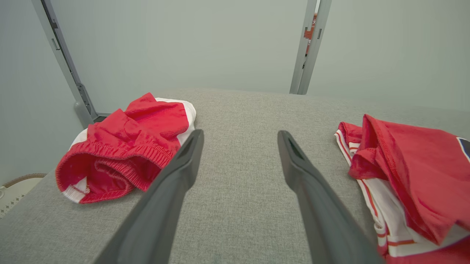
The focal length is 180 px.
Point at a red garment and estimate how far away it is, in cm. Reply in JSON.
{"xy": [113, 162], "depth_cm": 18.6}
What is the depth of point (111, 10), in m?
0.655
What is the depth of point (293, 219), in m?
0.188
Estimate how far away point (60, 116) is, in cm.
58.1
